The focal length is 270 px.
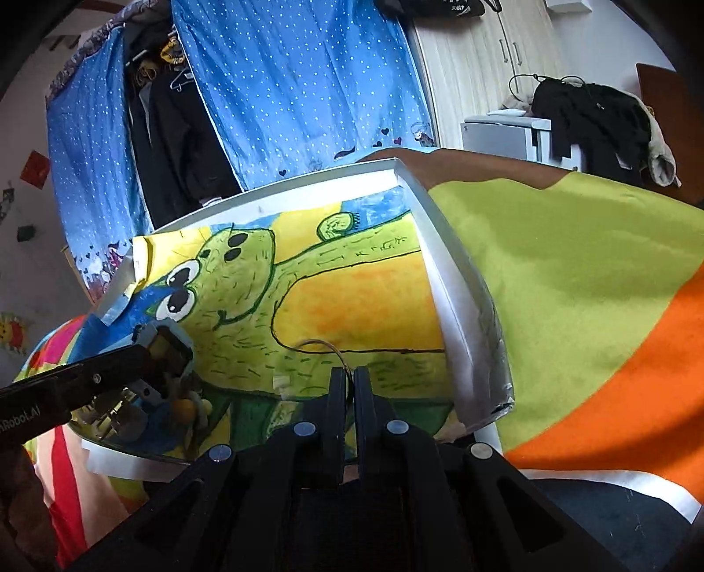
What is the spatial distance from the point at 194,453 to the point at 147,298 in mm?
200

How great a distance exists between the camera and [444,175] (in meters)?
0.258

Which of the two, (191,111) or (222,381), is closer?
(222,381)

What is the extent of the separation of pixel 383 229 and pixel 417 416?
15.7cm

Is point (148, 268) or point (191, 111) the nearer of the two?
point (148, 268)

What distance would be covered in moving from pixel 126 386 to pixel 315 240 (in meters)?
0.187

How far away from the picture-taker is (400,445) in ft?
0.234

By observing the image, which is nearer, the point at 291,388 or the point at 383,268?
the point at 291,388

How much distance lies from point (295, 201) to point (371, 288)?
0.141 m

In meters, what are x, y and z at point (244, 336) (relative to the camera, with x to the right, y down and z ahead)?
(-0.075, 0.022, 0.186)

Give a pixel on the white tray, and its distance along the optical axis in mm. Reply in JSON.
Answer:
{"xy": [458, 299], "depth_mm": 157}

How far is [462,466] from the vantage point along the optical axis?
64mm

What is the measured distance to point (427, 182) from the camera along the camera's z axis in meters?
0.247

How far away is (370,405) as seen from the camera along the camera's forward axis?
0.092 metres

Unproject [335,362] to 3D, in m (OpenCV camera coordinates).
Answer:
(-0.007, 0.034, 0.162)

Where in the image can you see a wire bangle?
(339, 353)

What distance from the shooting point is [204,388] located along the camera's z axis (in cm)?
16.5

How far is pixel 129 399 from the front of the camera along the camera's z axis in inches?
5.09

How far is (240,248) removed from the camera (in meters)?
0.251
